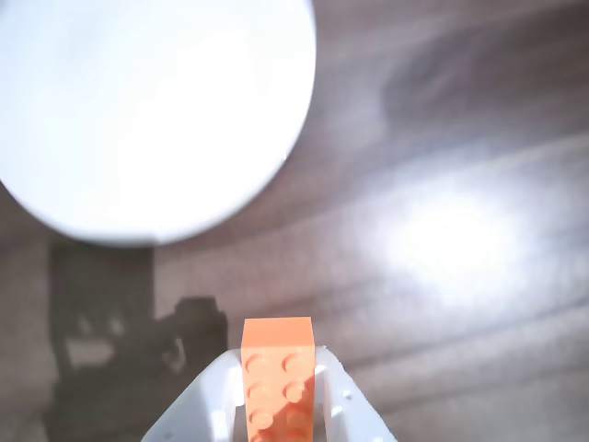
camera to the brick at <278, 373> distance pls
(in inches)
3.8
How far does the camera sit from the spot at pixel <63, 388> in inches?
7.2
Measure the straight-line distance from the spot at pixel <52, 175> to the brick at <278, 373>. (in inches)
6.3
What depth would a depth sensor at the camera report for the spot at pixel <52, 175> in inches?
6.8
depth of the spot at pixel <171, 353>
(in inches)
7.1
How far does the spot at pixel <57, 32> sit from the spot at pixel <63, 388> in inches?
7.7
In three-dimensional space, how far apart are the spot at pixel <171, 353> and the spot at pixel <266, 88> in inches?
6.3
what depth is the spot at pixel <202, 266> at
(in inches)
7.4
